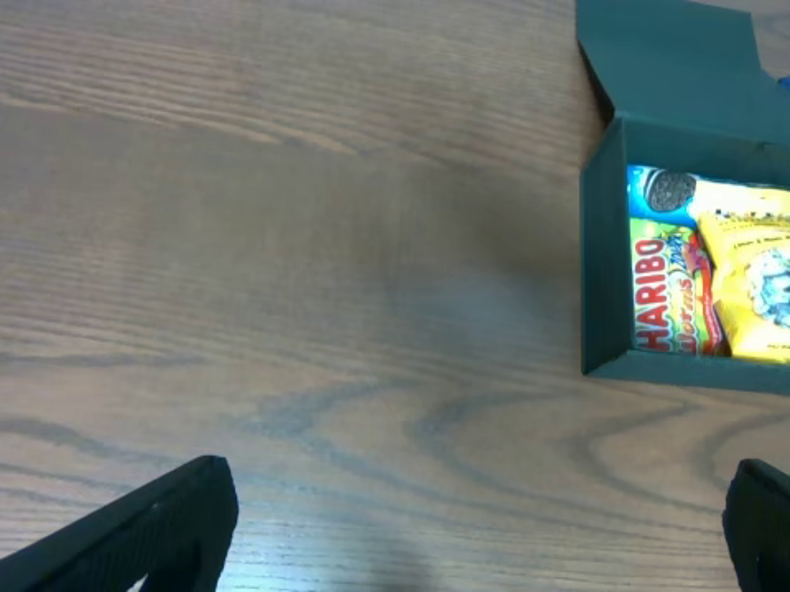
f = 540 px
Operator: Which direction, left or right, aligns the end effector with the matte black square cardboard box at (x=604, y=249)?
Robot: right
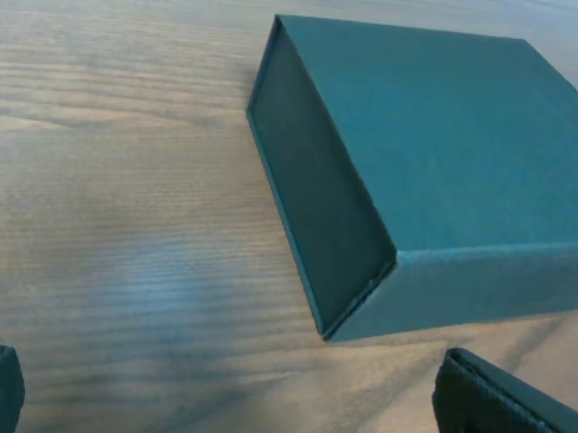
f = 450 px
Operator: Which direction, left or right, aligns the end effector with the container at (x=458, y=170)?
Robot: right
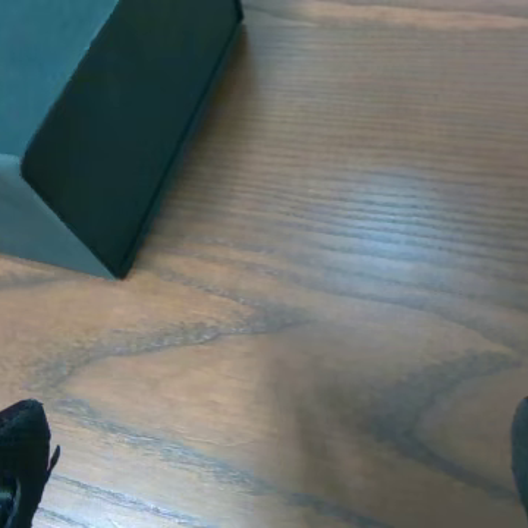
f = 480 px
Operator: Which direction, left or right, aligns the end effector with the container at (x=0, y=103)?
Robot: left
